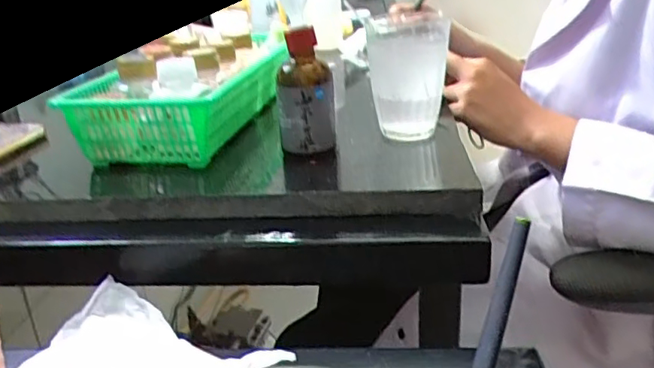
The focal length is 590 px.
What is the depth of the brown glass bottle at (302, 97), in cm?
44.5
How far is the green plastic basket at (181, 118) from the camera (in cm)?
49.6
